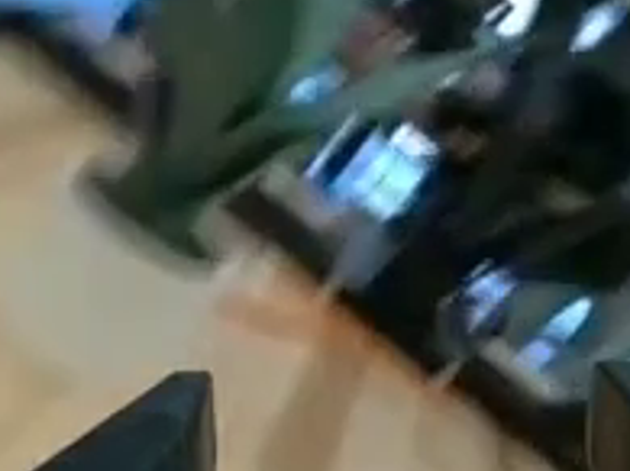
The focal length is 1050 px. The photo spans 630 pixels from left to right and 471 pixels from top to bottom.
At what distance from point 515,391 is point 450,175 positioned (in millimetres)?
252

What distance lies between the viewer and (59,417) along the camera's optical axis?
0.46 meters

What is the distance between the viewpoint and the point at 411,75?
47.9cm

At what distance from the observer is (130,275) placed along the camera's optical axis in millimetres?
458

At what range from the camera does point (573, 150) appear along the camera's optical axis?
1.904 feet

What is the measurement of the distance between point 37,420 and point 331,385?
0.836 ft

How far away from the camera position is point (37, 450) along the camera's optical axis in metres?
0.43

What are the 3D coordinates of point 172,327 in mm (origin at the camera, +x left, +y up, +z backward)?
(66, -43, -485)

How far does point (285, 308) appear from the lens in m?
0.72

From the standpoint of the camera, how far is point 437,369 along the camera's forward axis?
796 mm

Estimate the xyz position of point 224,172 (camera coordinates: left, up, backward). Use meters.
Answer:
(0.041, 0.028, -0.469)

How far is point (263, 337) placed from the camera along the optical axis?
65.8 cm

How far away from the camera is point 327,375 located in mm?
677

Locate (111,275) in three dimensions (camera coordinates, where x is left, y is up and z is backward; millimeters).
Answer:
(89, -18, -458)

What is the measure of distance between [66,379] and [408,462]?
251 mm
